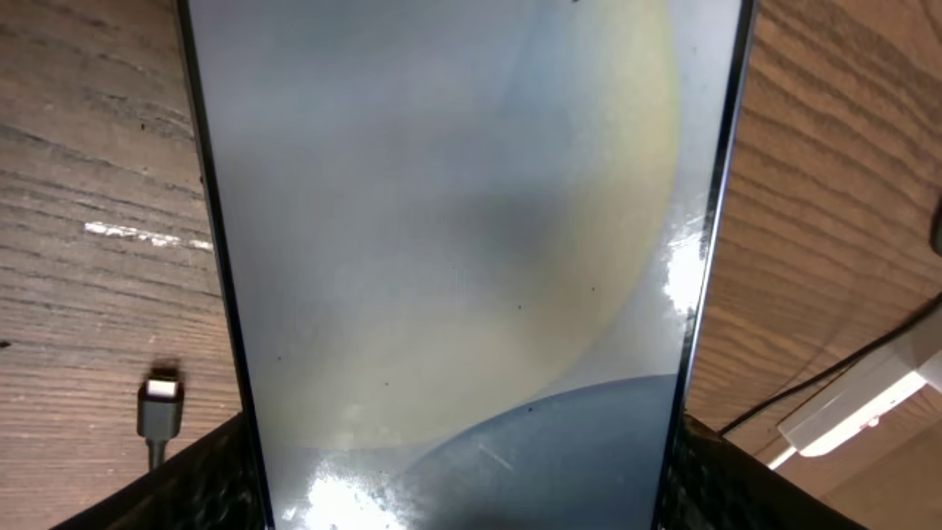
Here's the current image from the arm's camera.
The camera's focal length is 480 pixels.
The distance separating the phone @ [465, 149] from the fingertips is 2 in.
